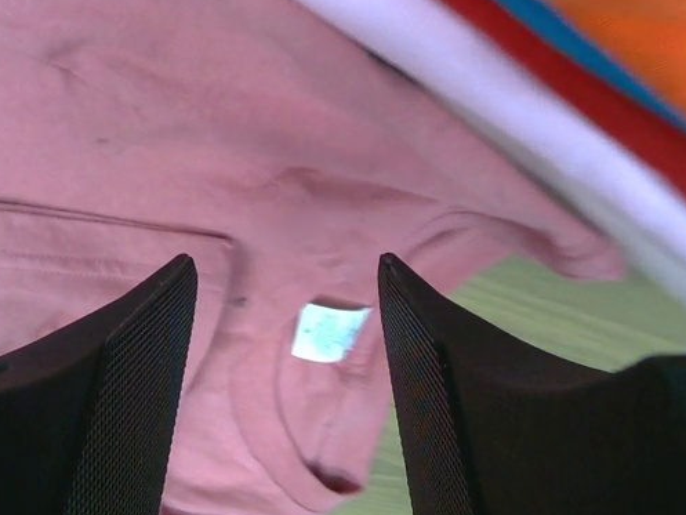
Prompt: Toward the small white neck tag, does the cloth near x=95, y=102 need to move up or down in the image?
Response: down

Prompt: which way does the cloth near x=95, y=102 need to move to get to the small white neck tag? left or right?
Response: right

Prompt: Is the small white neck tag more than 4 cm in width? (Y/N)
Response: N

